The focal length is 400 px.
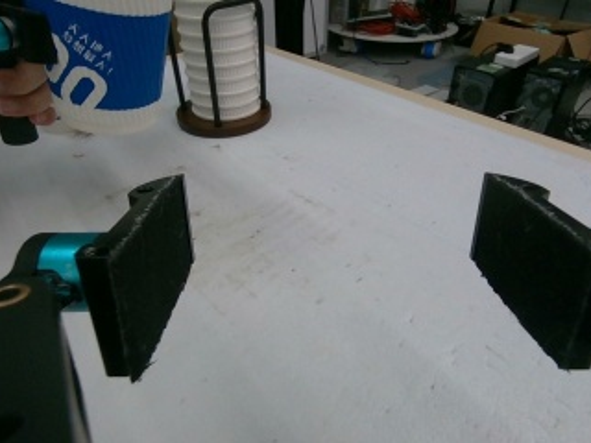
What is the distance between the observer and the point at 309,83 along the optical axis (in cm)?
55.3

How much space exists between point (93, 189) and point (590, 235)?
36.3cm

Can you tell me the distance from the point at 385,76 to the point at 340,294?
2.547m

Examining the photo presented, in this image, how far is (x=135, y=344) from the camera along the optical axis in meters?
0.077

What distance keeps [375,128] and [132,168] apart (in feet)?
0.836

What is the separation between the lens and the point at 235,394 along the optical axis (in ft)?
0.665

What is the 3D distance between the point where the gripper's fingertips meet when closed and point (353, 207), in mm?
217

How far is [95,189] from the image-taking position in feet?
1.154

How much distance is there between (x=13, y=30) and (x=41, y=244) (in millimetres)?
175

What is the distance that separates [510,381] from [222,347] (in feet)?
0.504

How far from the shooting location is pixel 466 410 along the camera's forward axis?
19.3 centimetres

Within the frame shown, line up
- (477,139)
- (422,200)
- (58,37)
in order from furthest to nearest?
(477,139)
(422,200)
(58,37)

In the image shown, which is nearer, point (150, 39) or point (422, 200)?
point (150, 39)

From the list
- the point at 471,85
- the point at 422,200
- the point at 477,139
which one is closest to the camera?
the point at 422,200

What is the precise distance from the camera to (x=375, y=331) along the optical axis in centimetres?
23.1

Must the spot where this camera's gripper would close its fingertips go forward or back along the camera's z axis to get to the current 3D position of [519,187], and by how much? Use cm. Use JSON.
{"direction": "back", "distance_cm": 2.0}

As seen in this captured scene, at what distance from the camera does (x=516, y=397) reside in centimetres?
19.9

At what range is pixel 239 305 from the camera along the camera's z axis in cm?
24.7

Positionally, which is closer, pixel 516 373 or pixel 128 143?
pixel 516 373

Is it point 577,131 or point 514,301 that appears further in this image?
point 577,131

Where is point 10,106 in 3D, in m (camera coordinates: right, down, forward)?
(-0.196, -0.079, 0.276)

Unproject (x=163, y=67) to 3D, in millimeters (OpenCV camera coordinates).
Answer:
(-77, -90, 234)

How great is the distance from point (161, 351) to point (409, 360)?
136 mm

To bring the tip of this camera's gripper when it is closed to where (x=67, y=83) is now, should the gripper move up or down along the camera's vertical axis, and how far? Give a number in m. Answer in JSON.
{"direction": "up", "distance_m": 0.079}

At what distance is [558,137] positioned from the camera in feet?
5.541

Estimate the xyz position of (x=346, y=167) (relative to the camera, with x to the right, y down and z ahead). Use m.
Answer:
(0.048, -0.051, 0.377)

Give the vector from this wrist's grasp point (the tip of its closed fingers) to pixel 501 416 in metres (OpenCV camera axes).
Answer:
(0.089, 0.088, 0.079)
